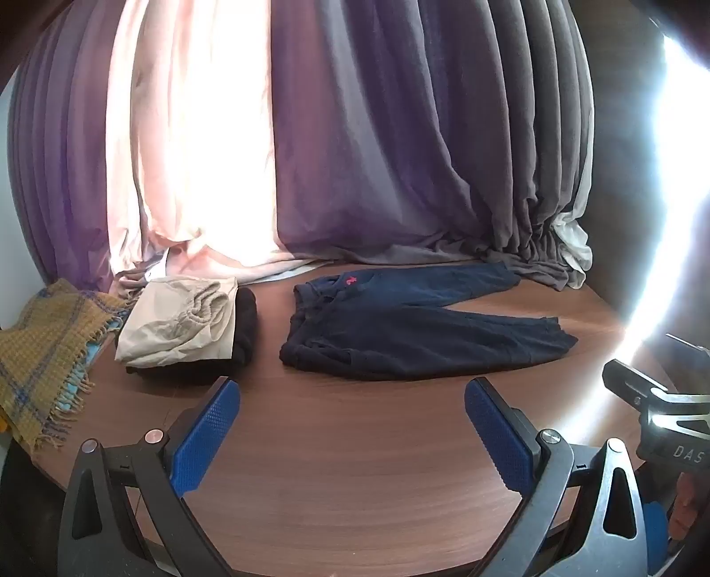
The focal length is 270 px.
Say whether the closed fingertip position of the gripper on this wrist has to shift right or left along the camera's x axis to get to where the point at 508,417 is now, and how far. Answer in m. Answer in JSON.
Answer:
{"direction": "right", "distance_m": 0.052}

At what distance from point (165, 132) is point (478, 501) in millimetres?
753

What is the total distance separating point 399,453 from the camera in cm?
26.7

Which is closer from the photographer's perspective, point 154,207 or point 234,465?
point 234,465

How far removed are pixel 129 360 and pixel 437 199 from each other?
2.194ft

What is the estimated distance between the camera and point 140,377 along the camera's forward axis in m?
0.353

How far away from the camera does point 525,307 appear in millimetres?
474

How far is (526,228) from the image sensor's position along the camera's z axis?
0.531 m

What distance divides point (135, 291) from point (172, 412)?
481 millimetres

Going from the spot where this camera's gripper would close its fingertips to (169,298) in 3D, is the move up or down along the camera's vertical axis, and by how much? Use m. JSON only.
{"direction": "up", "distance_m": 0.044}

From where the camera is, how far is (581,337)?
387mm

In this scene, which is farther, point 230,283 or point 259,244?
point 259,244

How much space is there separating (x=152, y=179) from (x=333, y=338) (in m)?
0.478

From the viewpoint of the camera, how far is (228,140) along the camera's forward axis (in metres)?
0.436

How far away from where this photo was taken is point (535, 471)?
0.053 meters

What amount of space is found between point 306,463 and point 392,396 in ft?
0.457

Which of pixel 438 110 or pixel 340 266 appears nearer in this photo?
pixel 438 110

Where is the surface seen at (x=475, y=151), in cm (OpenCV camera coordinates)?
(25.0, -31.0, 45.0)

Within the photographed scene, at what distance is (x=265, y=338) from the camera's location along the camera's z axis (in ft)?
1.434

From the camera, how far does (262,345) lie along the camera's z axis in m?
0.423

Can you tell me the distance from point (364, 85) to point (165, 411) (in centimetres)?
65.4

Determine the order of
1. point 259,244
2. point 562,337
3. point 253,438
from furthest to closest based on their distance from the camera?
point 259,244
point 562,337
point 253,438

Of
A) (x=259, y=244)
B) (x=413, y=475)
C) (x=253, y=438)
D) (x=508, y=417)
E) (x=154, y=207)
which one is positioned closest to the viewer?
(x=508, y=417)

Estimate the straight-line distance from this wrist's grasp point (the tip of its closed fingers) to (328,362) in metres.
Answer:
0.243

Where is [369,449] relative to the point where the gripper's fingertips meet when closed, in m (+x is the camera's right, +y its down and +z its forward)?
(0.020, 0.127, 0.142)

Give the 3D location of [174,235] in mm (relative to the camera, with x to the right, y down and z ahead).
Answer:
(-397, -154, 506)

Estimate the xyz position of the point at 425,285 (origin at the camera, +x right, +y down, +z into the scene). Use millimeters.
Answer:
(146, -38, 531)
